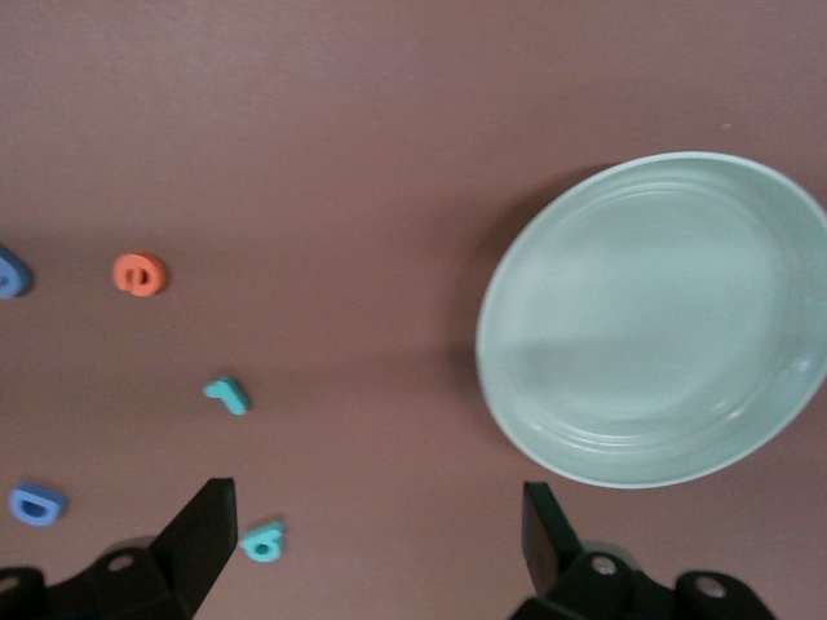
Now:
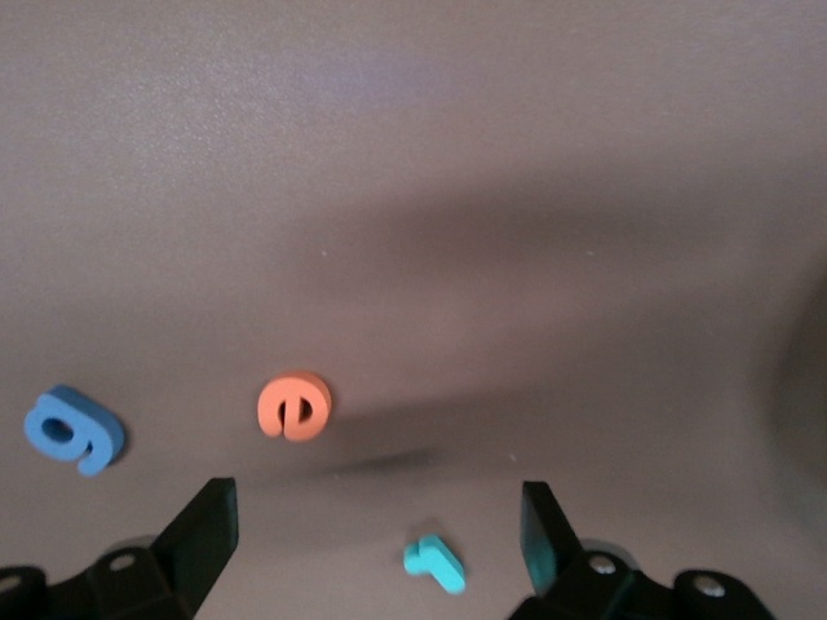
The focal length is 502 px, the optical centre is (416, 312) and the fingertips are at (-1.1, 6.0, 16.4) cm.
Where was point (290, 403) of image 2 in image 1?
[134, 271]
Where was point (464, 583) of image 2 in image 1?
[245, 410]
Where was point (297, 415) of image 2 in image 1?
[139, 279]
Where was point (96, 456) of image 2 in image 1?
[7, 287]
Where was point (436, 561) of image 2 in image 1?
[226, 391]
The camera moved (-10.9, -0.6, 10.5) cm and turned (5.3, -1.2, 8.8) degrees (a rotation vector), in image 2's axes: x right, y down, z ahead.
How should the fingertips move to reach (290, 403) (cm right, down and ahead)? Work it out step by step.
Same point in image 1: (134, 271)
Lens distortion: small
Without the rotation = (134, 271) rotated by (-5.3, 1.2, -8.8) degrees = (148, 360)
Parallax in x = 148 - 290 = -142 px
Pixels from centre = 148 - 416 = -268 px
Depth = (focal length × move right - pixels from centre × move ahead) / parallax = (502 × (-10.9) - (-268) × 10.5) / (-142) = (-5471.8 - (-2814)) / (-142) = -2657.8 / (-142) = 18.7 cm
Right of the camera = (x - centre x) × depth / focal length = (290 - 416) × 18.7 / 502 = -4.7 cm
Down from the camera = (y - centre y) × depth / focal length = (403 - 312) × 18.7 / 502 = 3.4 cm
Offset = (right, down, depth) - fingertips = (-4.7, 3.4, 18.7) - (-1.1, 6.0, 16.4) = (-3.6, -2.6, 2.3) cm
Between the fingers? no
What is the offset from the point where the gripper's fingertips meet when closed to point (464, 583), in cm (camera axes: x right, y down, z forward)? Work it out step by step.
Same point in image 1: (245, 410)
Lens distortion: small
Without the rotation = (245, 410) rotated by (-5.3, 1.2, -8.8) degrees = (273, 483)
Parallax in x = 273 - 464 = -191 px
Pixels from centre = 273 - 416 = -143 px
Depth = (focal length × move right - pixels from centre × move ahead) / parallax = (502 × (-10.9) - (-143) × 10.5) / (-191) = (-5471.8 - (-1501.5)) / (-191) = -3970.3 / (-191) = 20.8 cm
Right of the camera ≈ 2.0 cm
Down from the camera ≈ 11.4 cm
Offset = (right, down, depth) - fingertips = (2.0, 11.4, 20.8) - (-1.1, 6.0, 16.4) = (3.1, 5.4, 4.4) cm
Between the fingers? no
